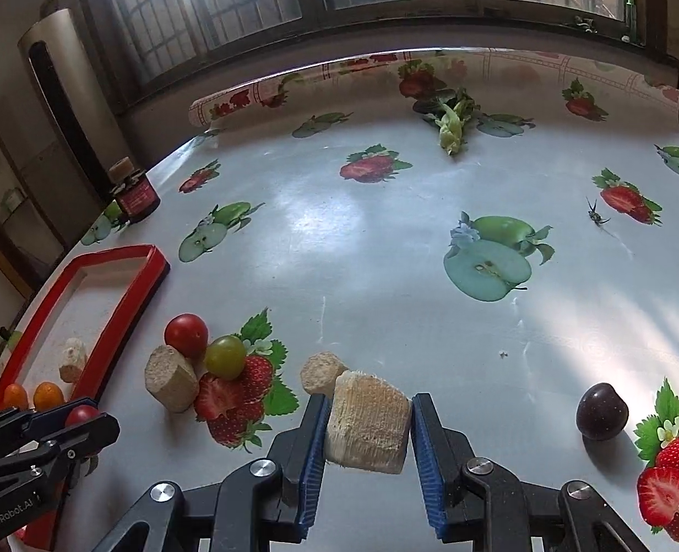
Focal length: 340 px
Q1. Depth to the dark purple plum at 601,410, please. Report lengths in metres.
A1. It's about 0.111 metres away.

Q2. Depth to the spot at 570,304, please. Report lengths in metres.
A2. It's about 0.177 metres away.

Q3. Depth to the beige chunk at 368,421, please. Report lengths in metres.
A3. It's about 0.101 metres away.

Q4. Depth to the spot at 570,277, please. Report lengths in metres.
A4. It's about 0.191 metres away.

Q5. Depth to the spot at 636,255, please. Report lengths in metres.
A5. It's about 0.187 metres away.

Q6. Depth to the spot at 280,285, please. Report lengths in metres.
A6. It's about 0.249 metres away.

